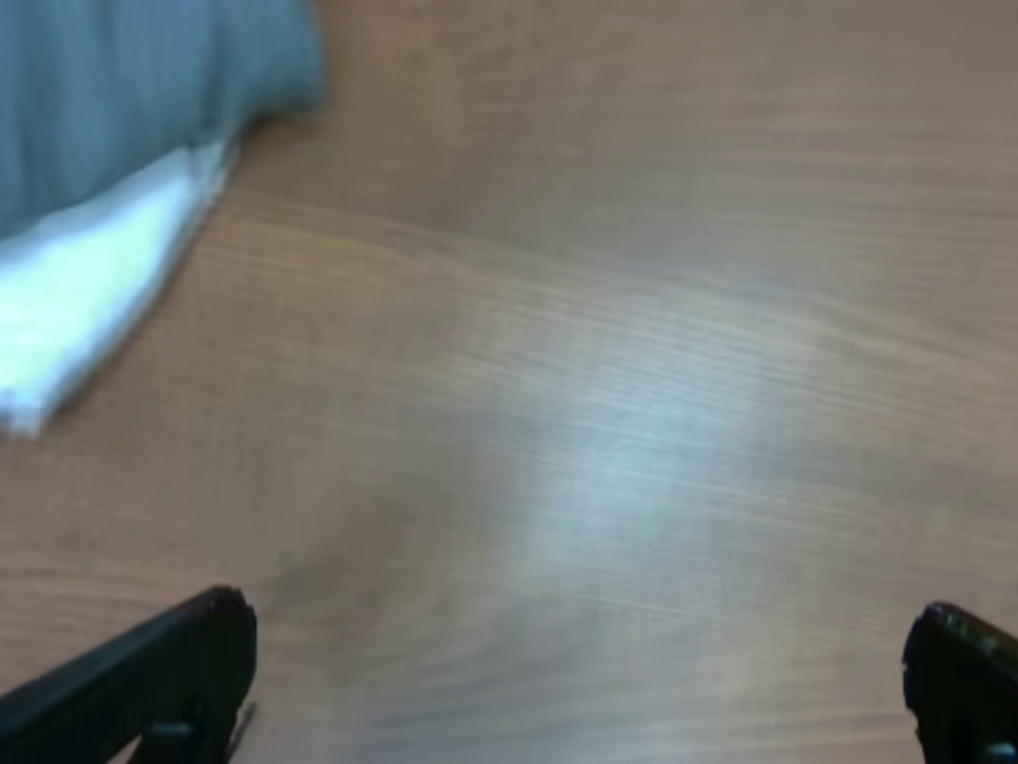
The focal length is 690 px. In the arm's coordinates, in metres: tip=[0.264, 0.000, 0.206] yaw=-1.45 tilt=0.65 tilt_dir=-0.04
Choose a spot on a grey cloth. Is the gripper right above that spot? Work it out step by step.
Grey cloth: at (62, 88)
Where the gripper would land: (523, 548)
Offset right in the image ≈ -0.173 m
Offset up in the image ≈ 0.164 m
Image right, in the arm's axes = (cos(yaw), sin(yaw)) = (cos(-1.45), sin(-1.45)) = (0.121, -0.993)
Image up, in the arm's axes = (-sin(yaw), cos(yaw)) = (0.993, 0.121)
Move = offset right · image right + offset up · image up = -0.173 · (0.121, -0.993) + 0.164 · (0.993, 0.121) = (0.142, 0.192) m
Target = tip + move = (0.264, 0.000) + (0.142, 0.192) = (0.406, 0.192) m
Distance to move = √(0.142² + 0.192²) = 0.239 m
Lined up (within 0.02 m)? 0.239 ≥ 0.02, so no
